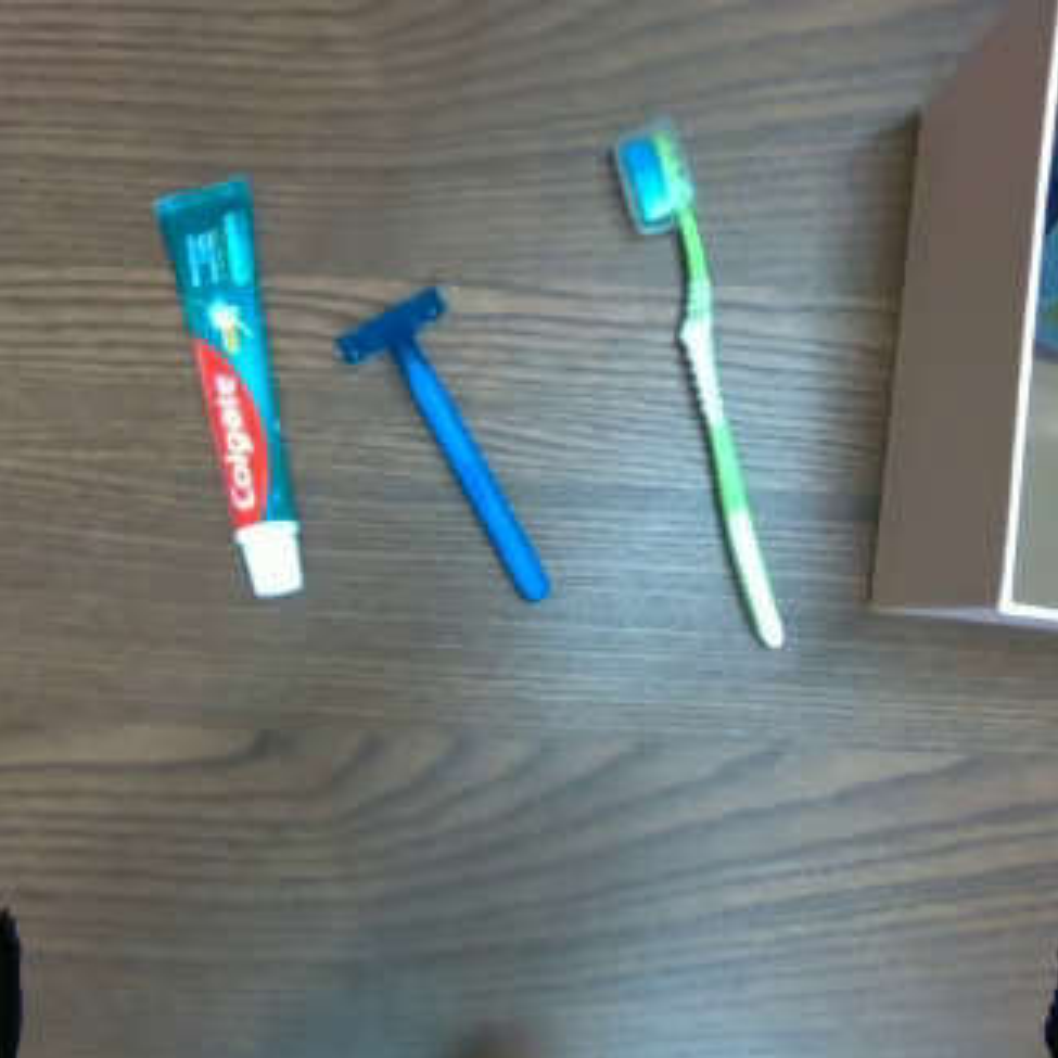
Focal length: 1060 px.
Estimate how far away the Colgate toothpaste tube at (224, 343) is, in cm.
37.5
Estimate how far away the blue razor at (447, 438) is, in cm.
36.6
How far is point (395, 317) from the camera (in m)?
0.36
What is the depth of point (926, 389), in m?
0.34
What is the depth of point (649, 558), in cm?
37.5
